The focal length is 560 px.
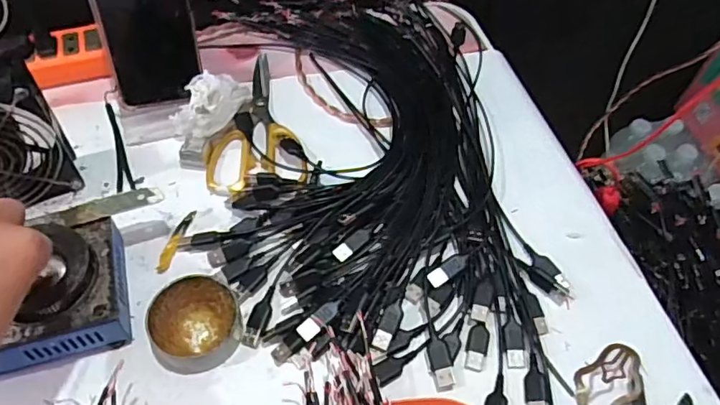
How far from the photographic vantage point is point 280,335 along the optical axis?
1.355 feet

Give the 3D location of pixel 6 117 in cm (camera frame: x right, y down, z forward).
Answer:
(-25.6, -6.2, 40.7)

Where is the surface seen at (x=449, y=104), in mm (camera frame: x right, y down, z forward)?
(88, -96, 551)

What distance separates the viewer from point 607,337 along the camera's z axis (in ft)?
1.420

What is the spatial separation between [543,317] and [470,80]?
0.263 meters

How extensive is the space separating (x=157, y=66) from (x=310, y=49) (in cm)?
16.3

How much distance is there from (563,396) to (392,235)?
6.69 inches

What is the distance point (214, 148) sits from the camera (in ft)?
1.701

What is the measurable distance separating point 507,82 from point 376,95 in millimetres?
142

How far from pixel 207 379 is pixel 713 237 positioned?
61.4 centimetres

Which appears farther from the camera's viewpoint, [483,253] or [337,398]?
[483,253]

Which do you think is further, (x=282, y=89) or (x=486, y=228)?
(x=282, y=89)

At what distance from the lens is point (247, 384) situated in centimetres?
39.9

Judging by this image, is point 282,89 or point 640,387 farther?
point 282,89

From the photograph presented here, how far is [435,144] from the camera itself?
506mm

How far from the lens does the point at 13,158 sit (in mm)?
435

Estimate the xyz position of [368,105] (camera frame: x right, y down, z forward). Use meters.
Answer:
(0.008, -0.098, 0.565)

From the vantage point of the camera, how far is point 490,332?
1.395 ft

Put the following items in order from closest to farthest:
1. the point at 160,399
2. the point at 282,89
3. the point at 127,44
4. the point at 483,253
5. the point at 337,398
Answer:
the point at 337,398 → the point at 160,399 → the point at 483,253 → the point at 127,44 → the point at 282,89

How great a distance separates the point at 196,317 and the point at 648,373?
0.336 metres

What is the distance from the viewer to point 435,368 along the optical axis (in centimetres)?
40.0

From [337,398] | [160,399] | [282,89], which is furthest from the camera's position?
[282,89]

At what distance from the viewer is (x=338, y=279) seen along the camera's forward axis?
1.428ft
